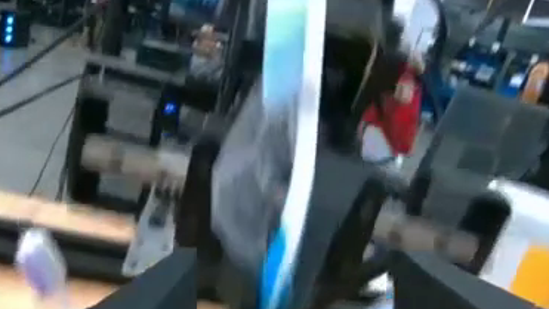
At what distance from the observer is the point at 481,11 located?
4755 millimetres

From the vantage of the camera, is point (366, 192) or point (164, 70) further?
point (164, 70)

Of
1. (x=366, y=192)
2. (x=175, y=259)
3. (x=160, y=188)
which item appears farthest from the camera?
(x=160, y=188)

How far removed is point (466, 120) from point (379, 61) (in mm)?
2047

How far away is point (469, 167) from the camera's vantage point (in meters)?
2.064

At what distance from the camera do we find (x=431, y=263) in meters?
0.094

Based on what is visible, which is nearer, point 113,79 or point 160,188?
point 160,188

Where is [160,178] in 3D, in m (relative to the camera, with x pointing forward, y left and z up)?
(0.206, 0.050, -0.010)

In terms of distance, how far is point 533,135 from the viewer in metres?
1.897

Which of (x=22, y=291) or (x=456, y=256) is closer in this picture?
(x=456, y=256)

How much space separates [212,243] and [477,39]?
16.942 feet

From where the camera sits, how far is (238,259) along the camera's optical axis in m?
0.144

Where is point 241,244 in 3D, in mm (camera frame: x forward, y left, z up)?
(147, 10, -28)

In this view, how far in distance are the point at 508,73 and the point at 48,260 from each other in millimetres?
5213

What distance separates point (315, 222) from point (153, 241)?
443 mm

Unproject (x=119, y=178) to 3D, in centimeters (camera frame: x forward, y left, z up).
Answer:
(21.2, 7.0, -1.1)

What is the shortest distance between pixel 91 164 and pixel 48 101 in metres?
4.410

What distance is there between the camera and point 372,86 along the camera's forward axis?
8.28 inches

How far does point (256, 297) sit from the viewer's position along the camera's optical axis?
0.135 metres

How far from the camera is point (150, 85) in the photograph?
1.092 m

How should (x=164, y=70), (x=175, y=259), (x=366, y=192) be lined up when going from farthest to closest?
(x=164, y=70) > (x=366, y=192) > (x=175, y=259)

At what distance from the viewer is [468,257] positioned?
206 millimetres

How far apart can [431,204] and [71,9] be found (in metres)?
5.943
